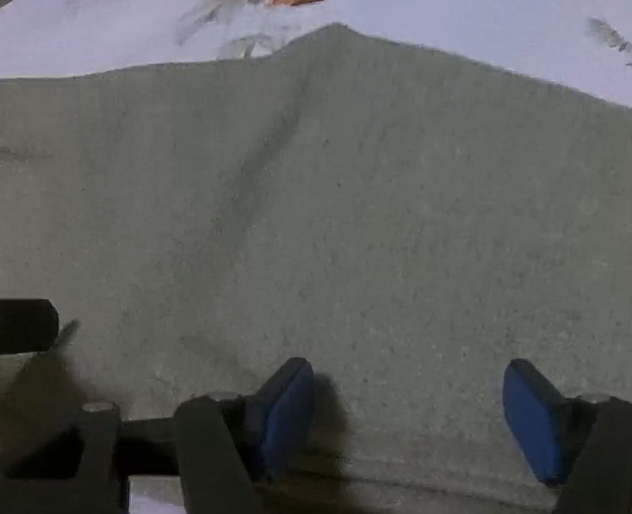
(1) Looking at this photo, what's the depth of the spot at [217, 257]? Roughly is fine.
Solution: Approx. 22 centimetres
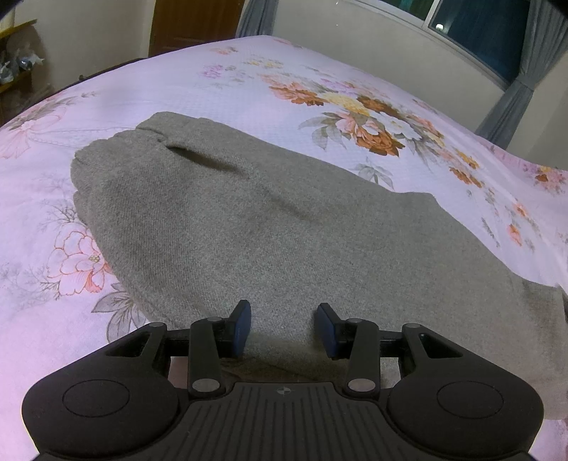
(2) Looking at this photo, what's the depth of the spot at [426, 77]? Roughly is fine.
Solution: Approx. 135 centimetres
